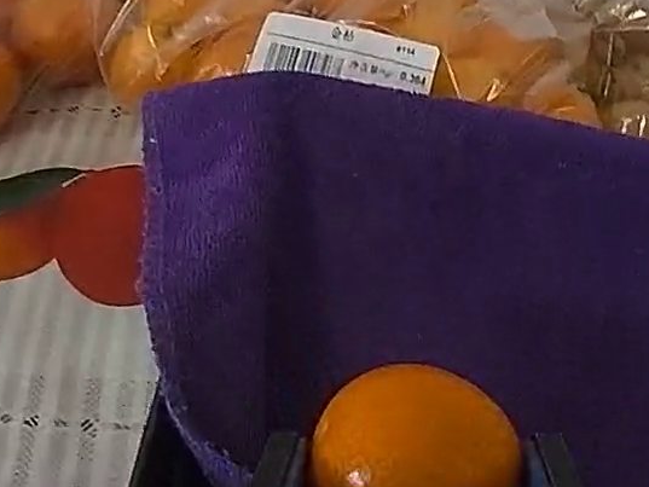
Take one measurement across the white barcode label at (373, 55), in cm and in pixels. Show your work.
Actual span ≈ 5.6 cm
Edges: (256, 41), (439, 64)
Span in the image = √((439 − 256)² + (64 − 41)²) = 184 px
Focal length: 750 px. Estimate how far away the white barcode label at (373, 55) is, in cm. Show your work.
Depth = focal length × actual span / span in the image = 750 × 5.6 / 184 = 22.8 cm
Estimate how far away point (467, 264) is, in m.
0.201
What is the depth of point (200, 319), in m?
0.144
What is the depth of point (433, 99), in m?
0.201
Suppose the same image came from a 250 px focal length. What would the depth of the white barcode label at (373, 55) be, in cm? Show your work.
Depth = focal length × actual span / span in the image = 250 × 5.6 / 184 = 7.6 cm
